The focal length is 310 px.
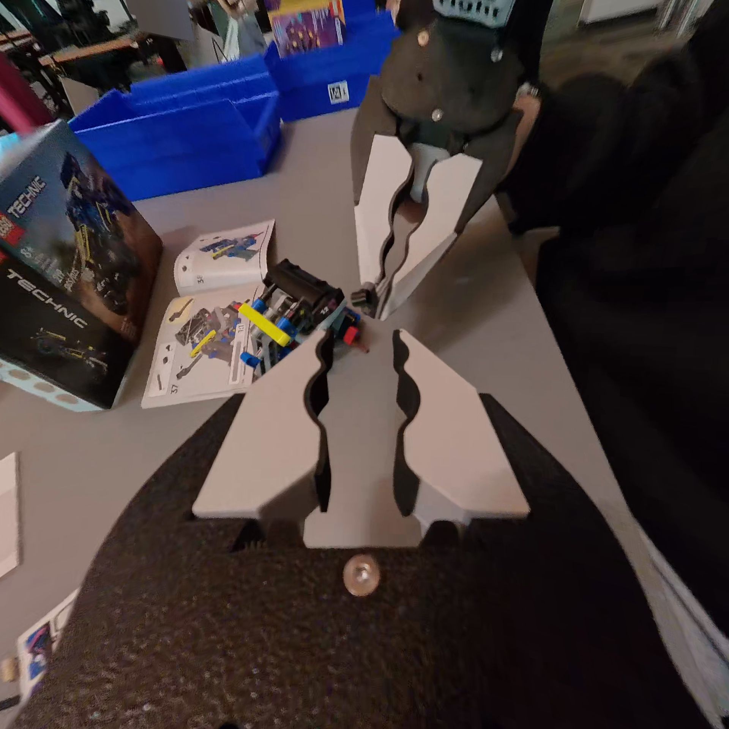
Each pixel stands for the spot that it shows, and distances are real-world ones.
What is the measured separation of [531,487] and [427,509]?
0.93 inches

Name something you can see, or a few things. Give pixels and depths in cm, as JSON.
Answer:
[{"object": "half-built brick model", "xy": [300, 311], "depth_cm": 22.1}, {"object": "open instruction booklet", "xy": [205, 355], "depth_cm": 28.0}, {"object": "blue bins", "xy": [189, 130], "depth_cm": 42.2}, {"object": "connector", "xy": [361, 296], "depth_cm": 14.5}]

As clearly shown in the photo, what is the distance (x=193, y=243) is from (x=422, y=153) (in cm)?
31.2

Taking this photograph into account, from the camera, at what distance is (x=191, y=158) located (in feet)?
1.495

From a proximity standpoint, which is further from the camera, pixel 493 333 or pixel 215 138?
pixel 215 138

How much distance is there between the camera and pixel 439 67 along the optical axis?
0.166m

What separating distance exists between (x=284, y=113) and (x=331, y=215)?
0.475 m

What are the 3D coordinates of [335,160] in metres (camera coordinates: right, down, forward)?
(-0.046, -0.318, 0.476)

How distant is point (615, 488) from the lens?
0.176 metres

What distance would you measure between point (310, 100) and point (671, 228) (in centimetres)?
72.4

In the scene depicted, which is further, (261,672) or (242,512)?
(242,512)

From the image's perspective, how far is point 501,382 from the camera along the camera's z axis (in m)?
0.225

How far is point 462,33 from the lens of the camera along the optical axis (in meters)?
0.163

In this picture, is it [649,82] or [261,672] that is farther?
[649,82]

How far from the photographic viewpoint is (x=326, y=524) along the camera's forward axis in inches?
7.57

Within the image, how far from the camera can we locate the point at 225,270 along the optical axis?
1.088ft

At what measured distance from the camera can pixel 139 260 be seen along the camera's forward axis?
35.1 centimetres

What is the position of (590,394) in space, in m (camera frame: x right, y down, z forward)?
(0.166, 0.022, 0.225)
